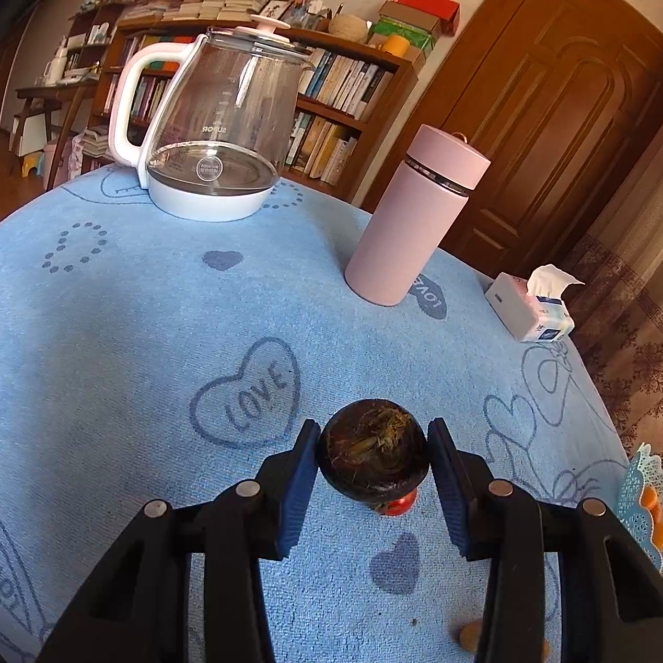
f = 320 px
Suppose a toy car drives from the tissue box at (532, 319) straight to the photo's left side. Does it have to cross the middle of the photo?
Answer: Yes.
Suppose the photo is turned upside down. Does the dark brown round fruit at (372, 446) end up nearer the bottom than the pink flask at (428, 192)?
Answer: No.
